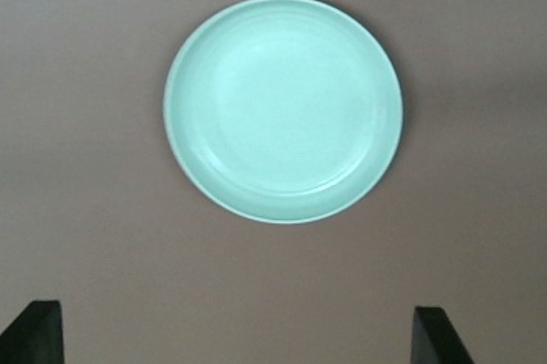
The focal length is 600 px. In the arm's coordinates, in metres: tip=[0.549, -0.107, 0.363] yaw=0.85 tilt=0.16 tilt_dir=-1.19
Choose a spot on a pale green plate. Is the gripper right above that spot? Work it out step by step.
Pale green plate: at (282, 106)
Where the gripper would land: (293, 90)
Error right in the image ≈ -0.009 m
Error up in the image ≈ -0.015 m
Image right, in the arm's axes = (cos(yaw), sin(yaw)) = (cos(0.85), sin(0.85)) = (0.660, 0.751)
Image up, in the arm's axes = (-sin(yaw), cos(yaw)) = (-0.751, 0.660)
Move = error right × image right + error up × image up = -0.009 × (0.660, 0.751) + (-0.015) × (-0.751, 0.660) = (0.005, -0.017) m
New position = tip + move = (0.549, -0.107) + (0.005, -0.017) = (0.554, -0.124) m
Distance to move = √(0.005² + (-0.017)²) = 0.018 m
Lined up (within 0.02 m)? 0.018 < 0.02, so yes
